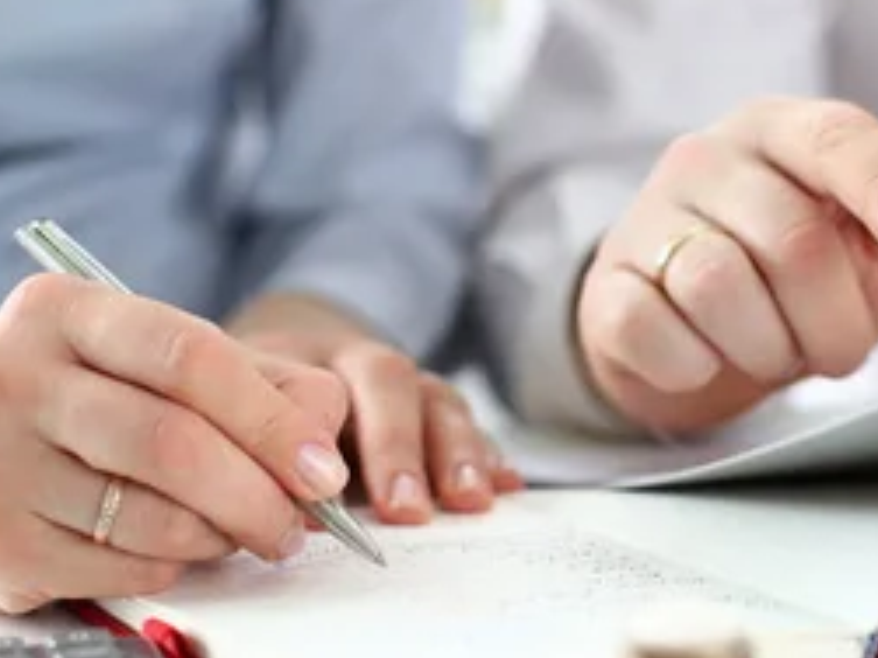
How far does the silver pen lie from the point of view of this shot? Maybe 31.9in.
